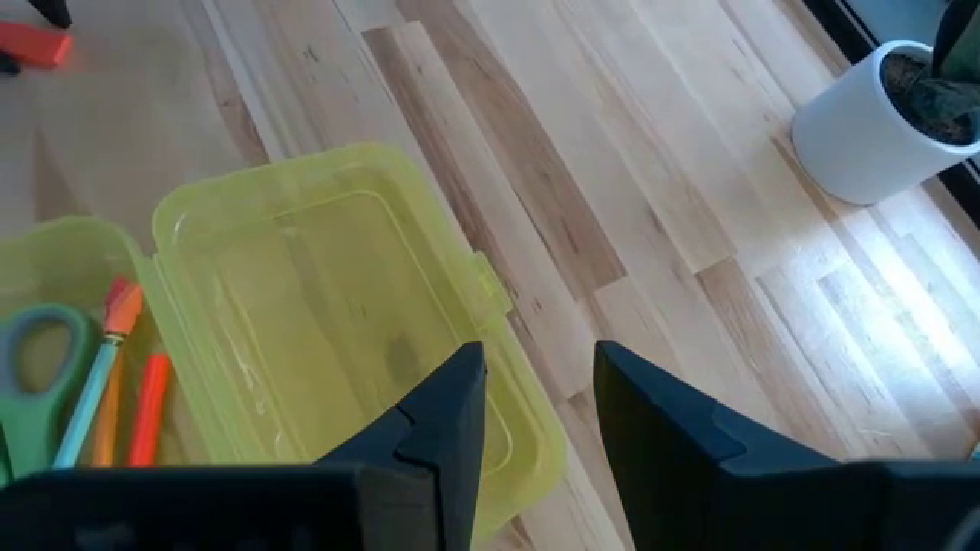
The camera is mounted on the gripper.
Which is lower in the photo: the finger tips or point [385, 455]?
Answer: In the photo, point [385, 455] appears lower than the finger tips.
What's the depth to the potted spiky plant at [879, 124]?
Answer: Seen from the camera, the potted spiky plant at [879, 124] lies at a depth of 33.9 cm.
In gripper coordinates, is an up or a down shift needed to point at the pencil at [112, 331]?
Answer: To aim directly at the pencil at [112, 331], the end effector must shift, in its own frame, down.
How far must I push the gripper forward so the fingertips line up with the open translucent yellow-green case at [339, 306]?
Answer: Moving straight along its axis, the tool tip reaches the level of the open translucent yellow-green case at [339, 306] after 15.9 cm.
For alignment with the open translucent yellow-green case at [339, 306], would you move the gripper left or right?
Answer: With respect to the fingers, the open translucent yellow-green case at [339, 306] is located on the left.
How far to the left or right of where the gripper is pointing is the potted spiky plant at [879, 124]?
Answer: The TCP must translate sideways to align with the potted spiky plant at [879, 124], by 24.9 cm right.
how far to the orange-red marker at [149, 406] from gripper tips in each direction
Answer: Getting the fingertips onto the orange-red marker at [149, 406] requires moving 17.6 cm left, 8.2 cm down and 9.9 cm forward.
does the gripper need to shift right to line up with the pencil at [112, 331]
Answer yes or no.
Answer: no
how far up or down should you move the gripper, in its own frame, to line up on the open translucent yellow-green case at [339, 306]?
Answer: The TCP, moving up or down in the gripper's own frame to center on the open translucent yellow-green case at [339, 306], needs to go 5.7 cm down.
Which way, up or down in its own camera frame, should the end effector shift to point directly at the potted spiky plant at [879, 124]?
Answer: To be aimed dead at the potted spiky plant at [879, 124], I should move in my camera view up.
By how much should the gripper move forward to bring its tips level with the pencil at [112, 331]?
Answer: Measured along the approach axis, the fingertips are short of the pencil at [112, 331] by 11.5 cm.
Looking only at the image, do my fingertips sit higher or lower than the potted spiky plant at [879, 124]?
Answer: The fingertips are lower in the image.
